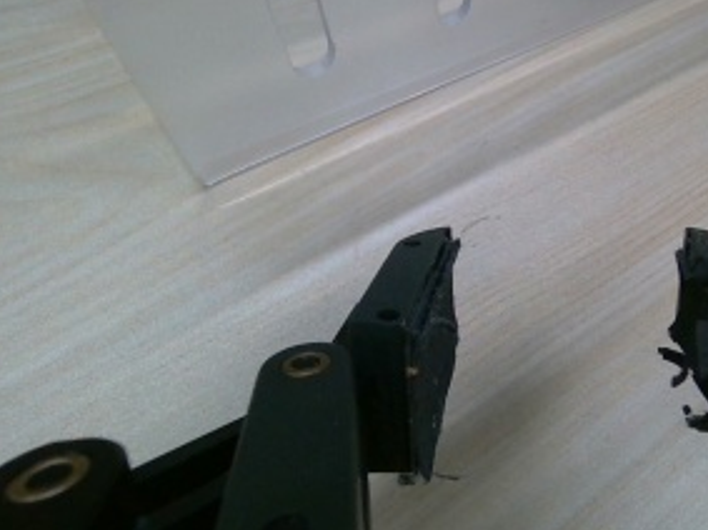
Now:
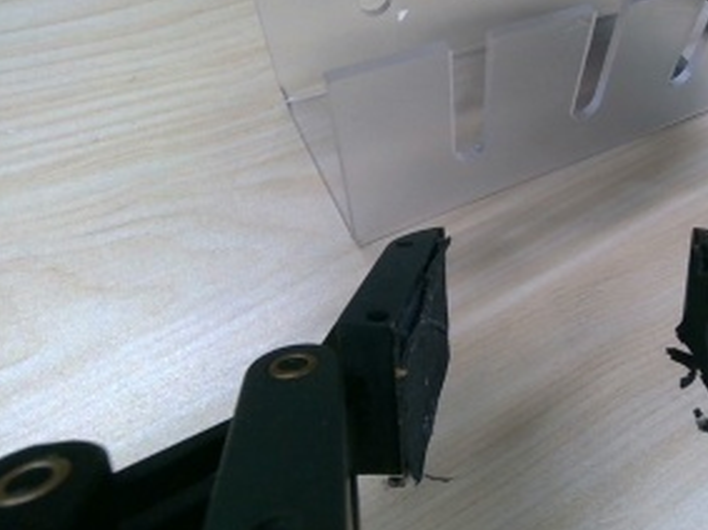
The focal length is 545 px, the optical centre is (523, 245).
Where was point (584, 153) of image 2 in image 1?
[463, 68]
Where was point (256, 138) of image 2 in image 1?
[73, 70]
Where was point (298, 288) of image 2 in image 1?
[133, 238]
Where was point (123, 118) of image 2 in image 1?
out of view
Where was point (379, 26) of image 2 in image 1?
out of view
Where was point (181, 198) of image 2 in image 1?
out of view
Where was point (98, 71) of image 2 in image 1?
out of view
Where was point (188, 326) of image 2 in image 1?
out of view
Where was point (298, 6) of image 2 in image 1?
out of view
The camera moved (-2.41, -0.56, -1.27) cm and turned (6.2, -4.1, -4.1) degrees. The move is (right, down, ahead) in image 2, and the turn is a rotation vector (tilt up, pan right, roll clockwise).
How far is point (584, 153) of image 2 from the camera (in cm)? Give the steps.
Match in image 1: (463, 68)
Lens distortion: small
With the camera's turn undone = (463, 68) rotated by (-6.2, 4.1, 4.1) degrees = (514, 130)
Parallax in x = 514 - 584 = -70 px
Pixels from centre = 514 - 523 = -9 px
Depth = (focal length * move right - pixels from centre * move ahead) / parallax = (545 * (-2.41) - (-9) * (-1.27)) / (-70) = (-1313.45 - 11.43) / (-70) = -1324.88 / (-70) = 18.9 cm
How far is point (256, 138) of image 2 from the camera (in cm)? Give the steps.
Match in image 1: (73, 70)
Lens distortion: small
With the camera's turn undone = (73, 70) rotated by (-6.2, 4.1, 4.1) degrees = (157, 113)
Parallax in x = 157 - 256 = -99 px
Pixels from centre = 157 - 523 = -366 px
Depth = (focal length * move right - pixels from centre * move ahead) / parallax = (545 * (-2.41) - (-366) * (-1.27)) / (-99) = (-1313.45 - 464.82) / (-99) = -1778.27 / (-99) = 18.0 cm
